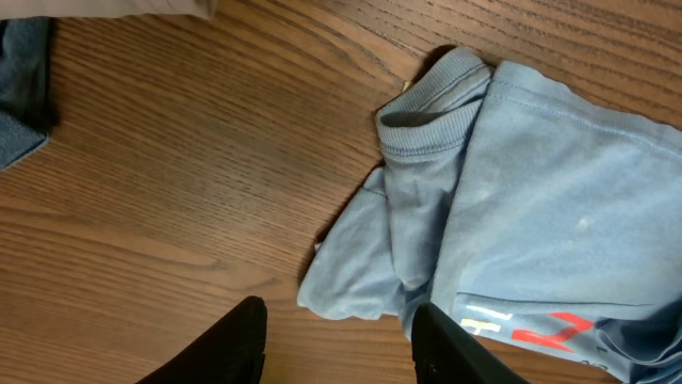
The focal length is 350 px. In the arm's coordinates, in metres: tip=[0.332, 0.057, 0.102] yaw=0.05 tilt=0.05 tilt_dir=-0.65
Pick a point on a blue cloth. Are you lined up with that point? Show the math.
Blue cloth: at (509, 224)
Going straight down, the gripper lands at: (333, 159)
Error right in the picture ~ 0.100 m
Error up in the picture ~ -0.033 m
Picture right, in the arm's axes = (cos(yaw), sin(yaw)) = (cos(0.05), sin(0.05)) = (0.999, 0.050)
Picture up, in the arm's axes = (-sin(yaw), cos(yaw)) = (-0.050, 0.999)
Move = error right * picture right + error up * picture up = 0.100 * (0.999, 0.050) + (-0.033) * (-0.050, 0.999) = (0.102, -0.028) m
Goal = tip + move = (0.332, 0.057) + (0.102, -0.028) = (0.434, 0.029) m
Distance to move = sqrt(0.102**2 + (-0.028)**2) = 0.106 m
Lined up (within 0.02 m)? 0.106 >= 0.02, so no
